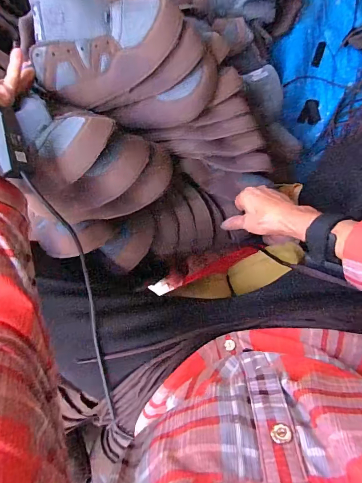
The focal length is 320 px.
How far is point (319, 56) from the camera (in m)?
0.743
